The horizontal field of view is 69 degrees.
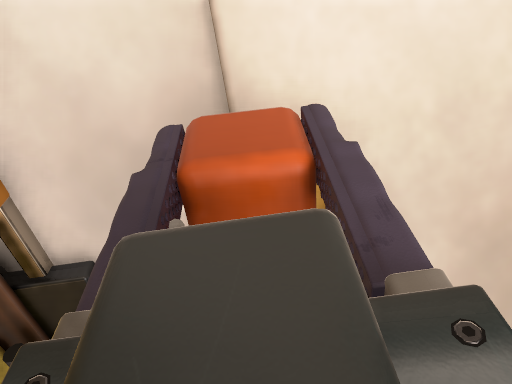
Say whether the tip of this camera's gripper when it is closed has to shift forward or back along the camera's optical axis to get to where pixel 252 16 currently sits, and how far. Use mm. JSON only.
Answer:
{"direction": "forward", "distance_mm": 60}

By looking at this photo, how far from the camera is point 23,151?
28.4 centimetres

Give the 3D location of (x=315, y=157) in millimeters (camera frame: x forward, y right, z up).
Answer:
(136, 22, 13)

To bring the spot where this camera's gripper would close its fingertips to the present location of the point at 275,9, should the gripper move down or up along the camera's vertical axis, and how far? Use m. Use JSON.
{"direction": "up", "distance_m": 0.083}

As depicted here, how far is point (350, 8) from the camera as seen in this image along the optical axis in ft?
0.744

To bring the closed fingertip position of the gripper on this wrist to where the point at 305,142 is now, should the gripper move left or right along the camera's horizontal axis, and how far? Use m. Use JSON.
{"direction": "right", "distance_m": 0.023}

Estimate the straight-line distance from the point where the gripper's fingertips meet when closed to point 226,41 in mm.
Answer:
96

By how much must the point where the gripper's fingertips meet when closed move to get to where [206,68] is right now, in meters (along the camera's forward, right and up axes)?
(0.090, -0.029, 0.058)

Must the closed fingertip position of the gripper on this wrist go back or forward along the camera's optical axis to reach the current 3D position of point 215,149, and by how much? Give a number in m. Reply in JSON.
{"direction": "back", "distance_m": 0.034}

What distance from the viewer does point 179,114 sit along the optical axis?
27.5 cm

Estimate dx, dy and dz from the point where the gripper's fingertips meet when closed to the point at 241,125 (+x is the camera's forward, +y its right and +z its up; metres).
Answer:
(-0.020, 0.000, -0.001)

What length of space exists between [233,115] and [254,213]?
0.045 metres

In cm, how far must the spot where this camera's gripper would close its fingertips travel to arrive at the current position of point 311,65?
10.5

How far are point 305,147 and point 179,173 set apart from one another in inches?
1.75

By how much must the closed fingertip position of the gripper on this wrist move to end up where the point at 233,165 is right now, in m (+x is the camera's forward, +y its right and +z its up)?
(-0.041, -0.002, -0.018)

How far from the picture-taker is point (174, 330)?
0.038 metres

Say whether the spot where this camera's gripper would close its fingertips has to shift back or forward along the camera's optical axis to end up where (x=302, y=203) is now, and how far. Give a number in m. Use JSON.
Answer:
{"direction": "back", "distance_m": 0.033}

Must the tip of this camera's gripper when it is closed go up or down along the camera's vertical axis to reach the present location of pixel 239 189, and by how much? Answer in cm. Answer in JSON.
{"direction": "down", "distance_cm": 2.6}

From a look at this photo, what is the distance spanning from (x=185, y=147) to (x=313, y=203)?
2.04 inches

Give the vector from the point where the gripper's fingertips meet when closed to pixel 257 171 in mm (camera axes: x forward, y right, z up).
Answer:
(-41, 6, -20)
